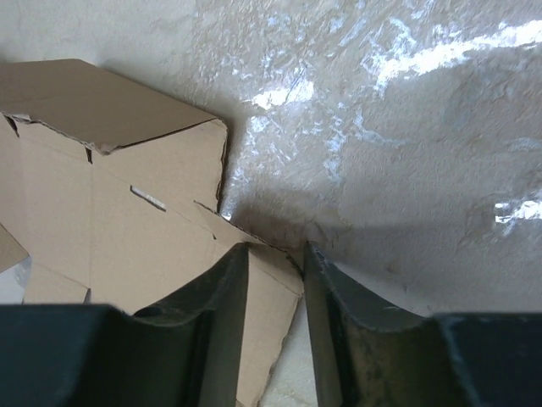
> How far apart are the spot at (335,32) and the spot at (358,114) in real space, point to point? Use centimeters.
Approximately 3.1 cm
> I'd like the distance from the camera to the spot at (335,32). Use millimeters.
Approximately 123 mm
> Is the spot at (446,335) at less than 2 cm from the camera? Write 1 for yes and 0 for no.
0
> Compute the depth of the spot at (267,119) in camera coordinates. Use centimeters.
Approximately 14.7 cm
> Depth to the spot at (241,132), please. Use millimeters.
Approximately 155 mm
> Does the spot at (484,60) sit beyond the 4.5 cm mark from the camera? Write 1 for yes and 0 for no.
1
